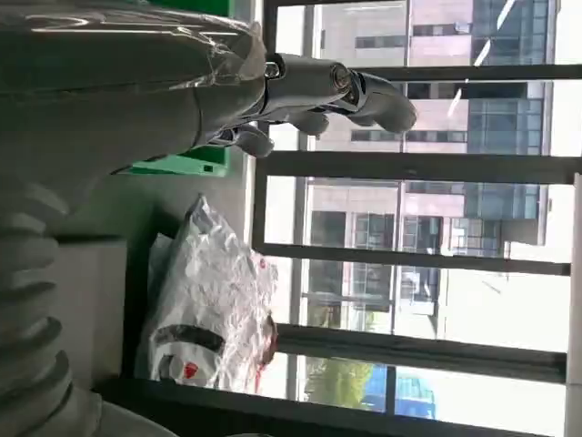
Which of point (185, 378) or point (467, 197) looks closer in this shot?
point (185, 378)

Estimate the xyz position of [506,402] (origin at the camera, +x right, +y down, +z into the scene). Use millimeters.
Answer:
(681, 585, 1171)

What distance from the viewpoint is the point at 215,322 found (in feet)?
1.437

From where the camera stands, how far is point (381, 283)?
1316 mm

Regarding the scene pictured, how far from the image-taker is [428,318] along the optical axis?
4.154 feet

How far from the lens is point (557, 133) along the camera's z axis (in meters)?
1.129

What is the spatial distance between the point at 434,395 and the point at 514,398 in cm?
24.4

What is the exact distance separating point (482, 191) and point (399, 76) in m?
0.475

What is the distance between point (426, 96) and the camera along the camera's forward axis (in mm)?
1272

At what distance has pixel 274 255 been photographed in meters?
1.436

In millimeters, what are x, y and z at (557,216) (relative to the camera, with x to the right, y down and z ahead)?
(821, -7, 1130)

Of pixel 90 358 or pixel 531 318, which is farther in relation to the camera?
pixel 531 318

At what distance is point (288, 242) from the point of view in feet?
4.638

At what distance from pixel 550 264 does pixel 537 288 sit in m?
0.084

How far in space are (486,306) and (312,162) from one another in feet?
2.453

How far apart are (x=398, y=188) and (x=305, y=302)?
0.520 m

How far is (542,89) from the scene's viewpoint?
115.3 centimetres

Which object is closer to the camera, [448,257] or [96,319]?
[96,319]

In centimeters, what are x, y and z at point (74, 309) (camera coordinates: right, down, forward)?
(-17.2, 7.2, 32.0)

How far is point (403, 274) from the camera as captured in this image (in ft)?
4.244

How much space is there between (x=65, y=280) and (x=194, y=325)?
14.3 centimetres
